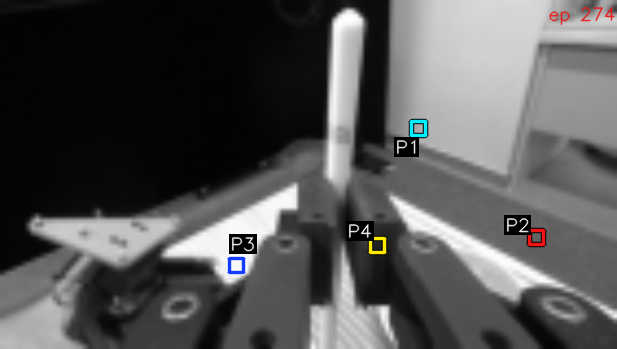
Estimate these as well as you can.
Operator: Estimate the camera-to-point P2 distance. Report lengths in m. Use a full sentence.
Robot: The range from the camera to point P2 is 1.2 m.
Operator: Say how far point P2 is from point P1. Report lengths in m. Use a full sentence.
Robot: The direct distance between point P2 and point P1 works out to 0.8 m.
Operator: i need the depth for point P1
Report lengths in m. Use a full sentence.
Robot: Point P1 appears at a camera distance of 1.8 m.
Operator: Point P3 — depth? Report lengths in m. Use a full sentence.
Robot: Measured from the camera, point P3 is 0.5 m away.
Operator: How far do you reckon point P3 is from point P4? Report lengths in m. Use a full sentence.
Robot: Measured point to point, point P3 and point P4 are 0.5 m apart.
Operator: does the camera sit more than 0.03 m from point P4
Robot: Yep
